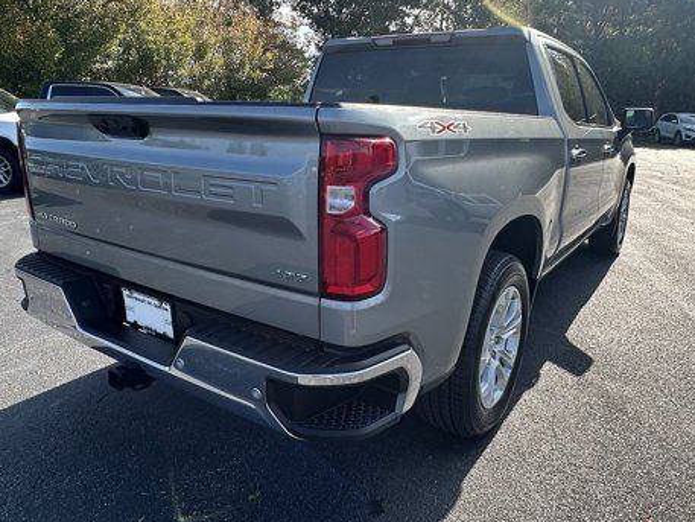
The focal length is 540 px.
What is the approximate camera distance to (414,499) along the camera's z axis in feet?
7.57

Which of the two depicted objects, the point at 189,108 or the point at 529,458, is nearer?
the point at 189,108

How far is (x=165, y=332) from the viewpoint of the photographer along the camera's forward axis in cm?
226

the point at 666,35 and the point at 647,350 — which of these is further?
the point at 666,35

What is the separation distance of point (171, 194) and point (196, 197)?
0.15 metres

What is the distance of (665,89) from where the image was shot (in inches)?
1287

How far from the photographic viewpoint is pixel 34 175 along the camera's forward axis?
2.69m

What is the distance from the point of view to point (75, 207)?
8.16 feet

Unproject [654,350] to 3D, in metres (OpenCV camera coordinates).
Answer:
(2.07, 0.60, 3.61)

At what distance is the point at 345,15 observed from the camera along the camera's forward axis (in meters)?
33.9

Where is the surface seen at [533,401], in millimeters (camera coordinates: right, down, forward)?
(1034, 775, 3024)

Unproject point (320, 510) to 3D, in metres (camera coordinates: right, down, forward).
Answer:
(-0.11, 1.00, 2.25)

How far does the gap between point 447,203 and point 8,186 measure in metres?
9.05

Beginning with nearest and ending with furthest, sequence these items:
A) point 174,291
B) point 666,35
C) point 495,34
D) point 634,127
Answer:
1. point 174,291
2. point 495,34
3. point 634,127
4. point 666,35

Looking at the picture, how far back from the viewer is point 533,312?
4.25m

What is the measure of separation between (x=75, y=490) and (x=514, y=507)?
1.83 m

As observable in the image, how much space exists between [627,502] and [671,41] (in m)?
37.5

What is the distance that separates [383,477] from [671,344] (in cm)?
246

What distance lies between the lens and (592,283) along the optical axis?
4.95m

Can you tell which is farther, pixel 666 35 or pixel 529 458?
pixel 666 35

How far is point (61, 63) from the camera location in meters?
15.6

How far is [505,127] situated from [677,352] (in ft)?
7.46

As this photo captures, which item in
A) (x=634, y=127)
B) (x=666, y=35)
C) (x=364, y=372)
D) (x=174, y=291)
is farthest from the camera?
(x=666, y=35)
